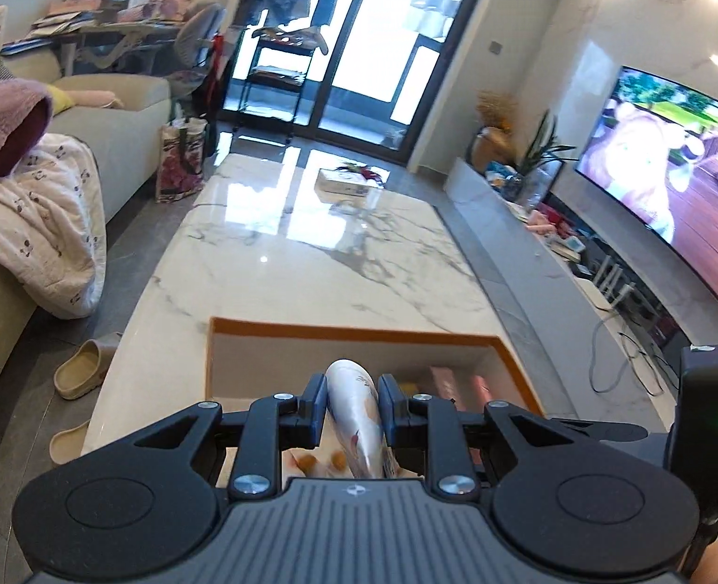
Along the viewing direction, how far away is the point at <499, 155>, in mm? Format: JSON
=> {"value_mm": 2078}
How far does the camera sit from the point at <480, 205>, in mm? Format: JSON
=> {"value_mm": 2114}
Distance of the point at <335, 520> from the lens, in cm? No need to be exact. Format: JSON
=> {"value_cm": 5}
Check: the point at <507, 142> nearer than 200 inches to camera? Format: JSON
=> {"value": true}
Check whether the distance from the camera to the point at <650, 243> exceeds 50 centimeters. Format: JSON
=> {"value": true}
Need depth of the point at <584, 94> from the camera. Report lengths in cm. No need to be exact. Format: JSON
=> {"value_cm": 152}
